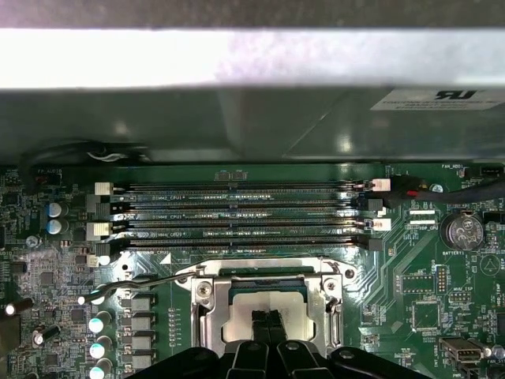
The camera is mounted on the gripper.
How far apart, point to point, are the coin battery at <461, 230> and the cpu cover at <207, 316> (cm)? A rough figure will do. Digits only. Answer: 15
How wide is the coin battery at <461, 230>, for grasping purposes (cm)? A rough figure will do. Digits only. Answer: 2
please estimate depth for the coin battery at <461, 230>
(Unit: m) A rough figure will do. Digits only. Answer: 0.17
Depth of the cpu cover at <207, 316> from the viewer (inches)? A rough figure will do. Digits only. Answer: 7
